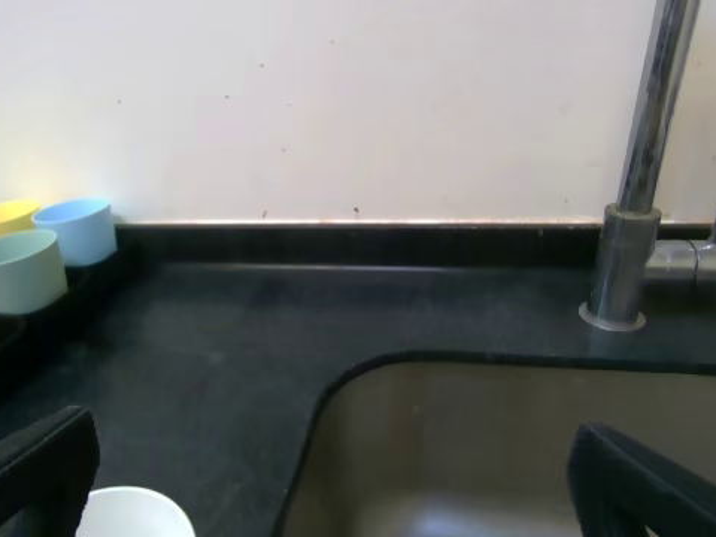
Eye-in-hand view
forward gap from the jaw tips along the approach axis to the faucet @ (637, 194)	10.5 in
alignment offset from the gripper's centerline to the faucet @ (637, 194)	Right: 8.3 in and down: 1.7 in
